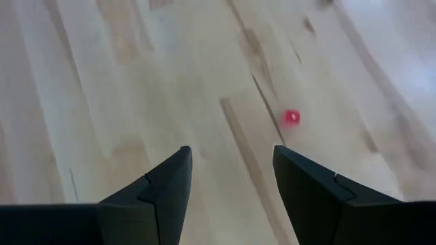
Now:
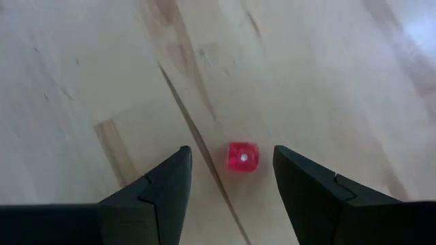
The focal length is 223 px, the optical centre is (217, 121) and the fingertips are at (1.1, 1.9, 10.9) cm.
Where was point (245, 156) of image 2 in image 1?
[295, 116]
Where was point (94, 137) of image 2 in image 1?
[220, 108]
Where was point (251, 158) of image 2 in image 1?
[297, 117]
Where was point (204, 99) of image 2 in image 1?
[273, 91]
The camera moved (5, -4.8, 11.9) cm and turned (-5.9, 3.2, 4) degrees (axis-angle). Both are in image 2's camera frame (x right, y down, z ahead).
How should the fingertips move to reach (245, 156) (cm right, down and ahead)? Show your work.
Same point in image 1: (295, 116)
Lens distortion: small
Without the rotation = (295, 116) rotated by (5.9, -3.2, -4) degrees = (281, 88)
Disparity in y = 88 − 156 = -68 px
Pixels from centre = 88 − 121 = -33 px
Depth = (focal length × move down − pixels from centre × move ahead) / disparity = (223 × (-4.8) − (-33) × 11.9) / (-68) = (-1070.4 − (-392.7)) / (-68) = -677.7 / (-68) = 10.0 cm
Right of the camera = (x − centre x) × depth / focal length = (245 − 217) × 10.0 / 223 = 1.3 cm
Down from the camera = (y − centre y) × depth / focal length = (156 − 121) × 10.0 / 223 = 1.6 cm
Offset = (right, down, depth) − fingertips = (1.3, 1.6, 10.0) − (1.1, 1.9, 10.9) = (0.2, -0.3, -0.9) cm
Between the fingers? yes
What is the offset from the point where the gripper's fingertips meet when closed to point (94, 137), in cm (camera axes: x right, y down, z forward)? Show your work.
Same point in image 1: (220, 108)
Lens distortion: small
Without the rotation = (220, 108) rotated by (5.9, -3.2, -4) degrees = (206, 85)
Disparity in x = 206 − 94 = 112 px
Pixels from centre = 206 − 217 = -11 px
Depth = (focal length × move right − pixels from centre × move ahead) / disparity = (223 × 5 − (-11) × 11.9) / 112 = (1115 − (-130.9)) / 112 = 1245.9 / 112 = 11.1 cm
Right of the camera = (x − centre x) × depth / focal length = (94 − 217) × 11.1 / 223 = -6.1 cm
Down from the camera = (y − centre y) × depth / focal length = (137 − 121) × 11.1 / 223 = 0.8 cm
Offset = (right, down, depth) − fingertips = (-6.1, 0.8, 11.1) − (1.1, 1.9, 10.9) = (-7.2, -1.1, 0.2) cm
Between the fingers? no
